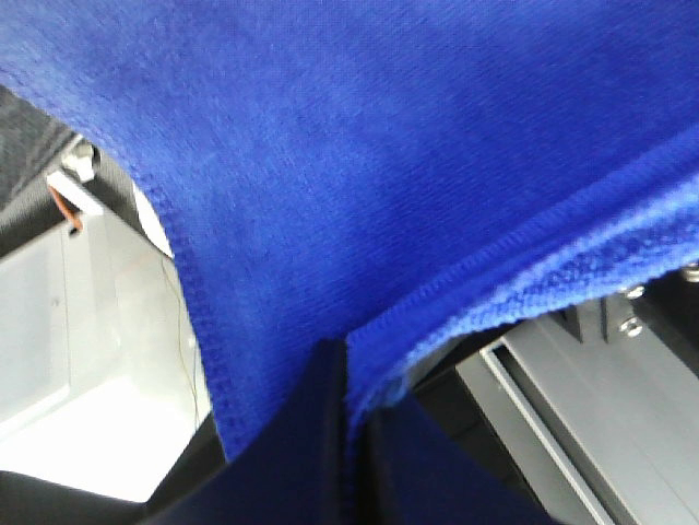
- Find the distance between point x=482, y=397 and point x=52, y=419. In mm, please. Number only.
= 603
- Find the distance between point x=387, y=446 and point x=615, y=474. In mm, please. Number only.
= 288
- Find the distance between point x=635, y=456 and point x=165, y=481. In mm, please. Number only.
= 252
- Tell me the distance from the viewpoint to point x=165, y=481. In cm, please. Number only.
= 26.4
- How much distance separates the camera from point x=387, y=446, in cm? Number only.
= 7.7
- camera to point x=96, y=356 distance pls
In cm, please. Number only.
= 77.6
